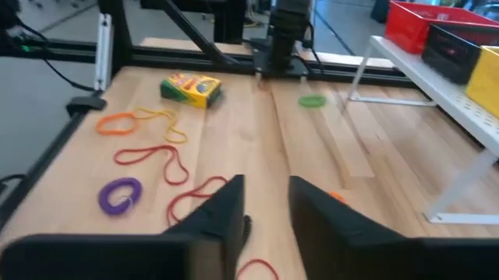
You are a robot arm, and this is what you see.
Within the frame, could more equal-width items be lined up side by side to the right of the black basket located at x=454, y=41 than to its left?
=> No
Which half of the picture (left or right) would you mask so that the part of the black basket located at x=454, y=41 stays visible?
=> Left
